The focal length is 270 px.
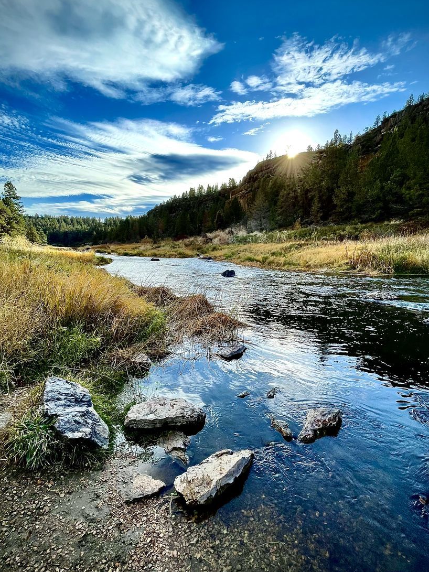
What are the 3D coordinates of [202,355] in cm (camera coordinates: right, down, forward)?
(-26, 162, 626)

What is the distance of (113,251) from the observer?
6040 cm

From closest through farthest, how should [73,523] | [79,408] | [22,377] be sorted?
[73,523], [79,408], [22,377]

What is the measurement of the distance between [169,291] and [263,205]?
193ft

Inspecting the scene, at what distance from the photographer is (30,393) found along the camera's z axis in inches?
138

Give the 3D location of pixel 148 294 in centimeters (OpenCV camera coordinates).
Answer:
(-253, 36, 1052)

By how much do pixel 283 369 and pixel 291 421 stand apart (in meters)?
1.73

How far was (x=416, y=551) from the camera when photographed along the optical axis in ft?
6.80

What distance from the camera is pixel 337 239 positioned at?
2915cm

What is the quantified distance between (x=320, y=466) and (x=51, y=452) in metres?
2.90

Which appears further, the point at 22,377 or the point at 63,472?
the point at 22,377

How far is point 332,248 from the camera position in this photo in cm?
2243

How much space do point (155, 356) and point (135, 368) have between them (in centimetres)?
71

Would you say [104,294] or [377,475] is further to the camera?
[104,294]

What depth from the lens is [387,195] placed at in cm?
4020

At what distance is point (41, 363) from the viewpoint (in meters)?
4.62

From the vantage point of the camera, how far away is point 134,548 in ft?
6.95

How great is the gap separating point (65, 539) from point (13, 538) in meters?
0.39

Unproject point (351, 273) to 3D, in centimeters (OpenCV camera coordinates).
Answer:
(859, -73, 1686)

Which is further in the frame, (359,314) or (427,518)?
(359,314)

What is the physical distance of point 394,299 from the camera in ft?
34.1

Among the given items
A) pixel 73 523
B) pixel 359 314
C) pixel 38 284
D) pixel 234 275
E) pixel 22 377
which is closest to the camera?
pixel 73 523

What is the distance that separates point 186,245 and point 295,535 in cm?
6171
